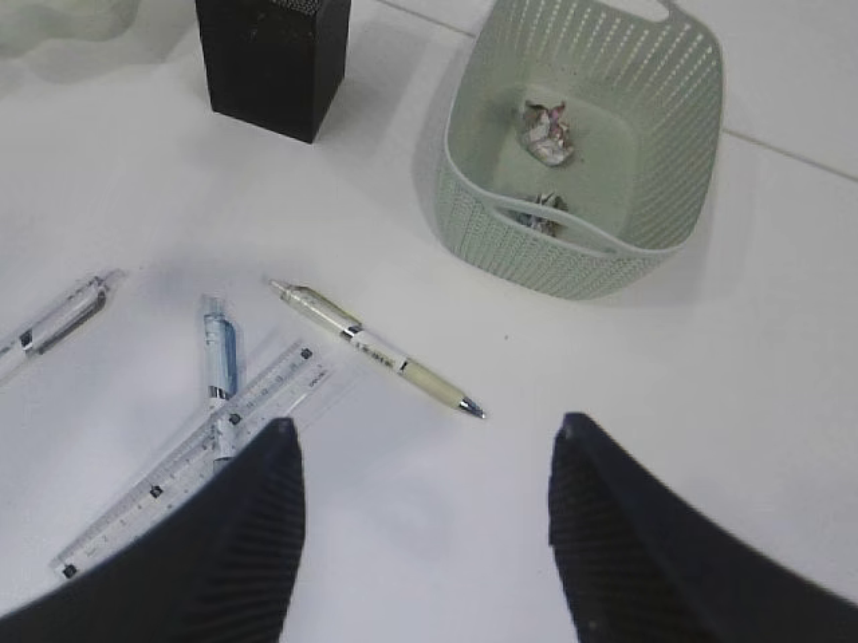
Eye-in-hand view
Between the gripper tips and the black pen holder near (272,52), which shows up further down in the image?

In the image, the gripper tips appear further down.

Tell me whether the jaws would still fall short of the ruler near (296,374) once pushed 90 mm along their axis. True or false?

true

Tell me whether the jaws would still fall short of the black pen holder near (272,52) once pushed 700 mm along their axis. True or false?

false

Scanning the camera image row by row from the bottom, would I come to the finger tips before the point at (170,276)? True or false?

True.

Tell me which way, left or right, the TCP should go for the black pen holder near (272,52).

Pretty sure it's left.

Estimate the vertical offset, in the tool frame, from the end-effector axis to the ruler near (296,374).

The gripper should go 122 mm down.

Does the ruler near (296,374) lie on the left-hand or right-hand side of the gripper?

For the ruler near (296,374), it's left.

